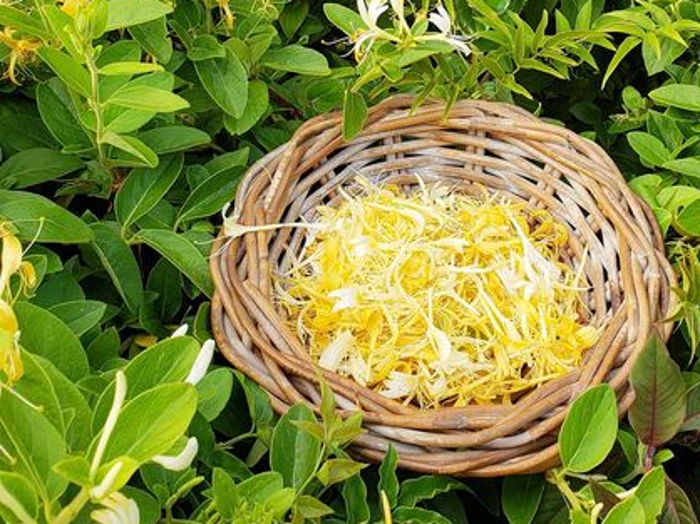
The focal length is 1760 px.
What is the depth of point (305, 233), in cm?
105.5
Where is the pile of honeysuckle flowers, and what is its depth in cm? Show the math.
Pixel: (436, 295)
Edges: (278, 275), (597, 332)
Size in the image = sqrt((597 - 278)**2 + (332 - 275)**2) = 324 px
Real size ~ 18.3 cm
Depth = focal length * real size / size in the image = 1760 * 18.3 / 324 = 99.4 cm
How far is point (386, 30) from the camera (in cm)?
100.3
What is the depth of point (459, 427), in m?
0.906
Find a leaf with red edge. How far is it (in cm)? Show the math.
Pixel: (657, 394)
Edges: (657, 333), (657, 446)
Size in the image = 446 - 333 = 113 px
Real size ~ 5.8 cm
Depth = focal length * real size / size in the image = 1760 * 5.8 / 113 = 90.3 cm
